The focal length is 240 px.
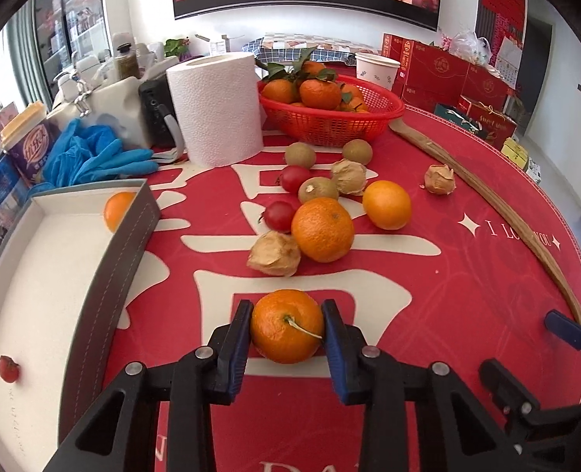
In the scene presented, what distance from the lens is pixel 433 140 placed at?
268 mm

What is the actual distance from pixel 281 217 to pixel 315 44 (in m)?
1.478

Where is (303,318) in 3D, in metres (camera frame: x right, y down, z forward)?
(0.006, 0.034, 0.096)

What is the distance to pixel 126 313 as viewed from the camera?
12.0 centimetres

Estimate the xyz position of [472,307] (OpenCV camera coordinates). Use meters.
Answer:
(0.125, 0.047, 0.123)

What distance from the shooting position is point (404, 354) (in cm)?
10.9

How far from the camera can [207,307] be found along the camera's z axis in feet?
0.414

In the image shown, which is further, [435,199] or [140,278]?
[435,199]

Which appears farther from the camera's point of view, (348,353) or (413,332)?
(413,332)

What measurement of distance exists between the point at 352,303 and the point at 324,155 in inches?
5.90

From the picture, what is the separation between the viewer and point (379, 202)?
146 millimetres

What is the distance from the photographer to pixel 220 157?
203mm

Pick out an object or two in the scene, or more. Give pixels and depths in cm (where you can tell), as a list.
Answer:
- paper towel roll (216, 109): 16.8 cm
- stemmed orange (286, 326): 9.2 cm
- grey-walled white tray (109, 261): 10.8 cm
- small red fruit (8, 369)

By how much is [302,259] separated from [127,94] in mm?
244

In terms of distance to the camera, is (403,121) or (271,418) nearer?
(271,418)

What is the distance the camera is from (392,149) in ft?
0.782

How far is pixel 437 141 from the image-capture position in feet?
0.881

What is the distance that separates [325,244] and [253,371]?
0.075 metres
